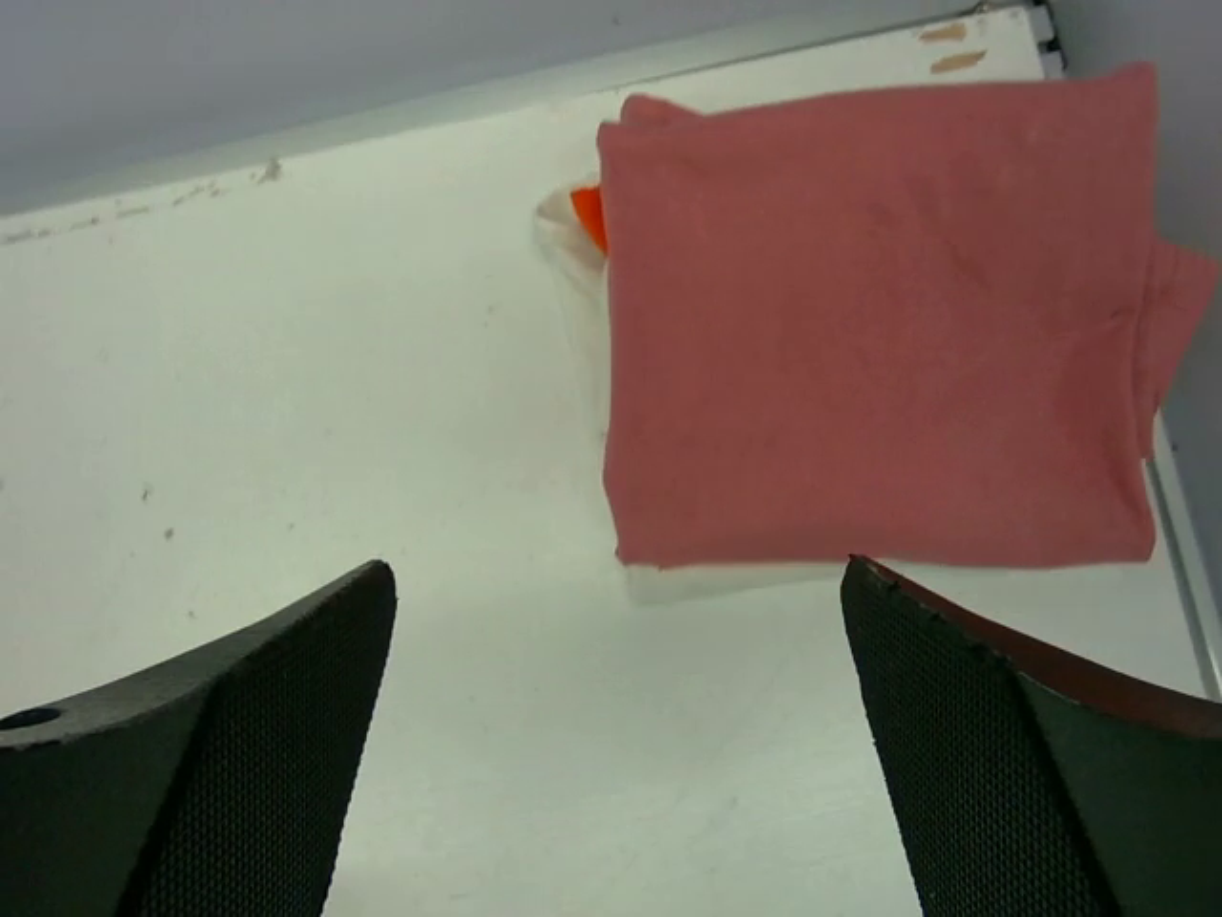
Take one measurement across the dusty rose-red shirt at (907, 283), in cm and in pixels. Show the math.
Physical size ≈ 21.2 cm
Opposite edges: (904, 88), (913, 560)
Size in pixels = √((913 − 904)² + (560 − 88)²) = 472 px
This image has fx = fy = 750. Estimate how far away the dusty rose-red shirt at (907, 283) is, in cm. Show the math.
Depth = focal length × physical size / size in pixels = 750 × 21.2 / 472 = 33.7 cm
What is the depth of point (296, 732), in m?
0.11
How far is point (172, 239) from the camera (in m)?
0.44
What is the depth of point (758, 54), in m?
0.43
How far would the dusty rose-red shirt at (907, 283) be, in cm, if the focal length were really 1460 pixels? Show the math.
Depth = focal length × physical size / size in pixels = 1460 × 21.2 / 472 = 65.6 cm
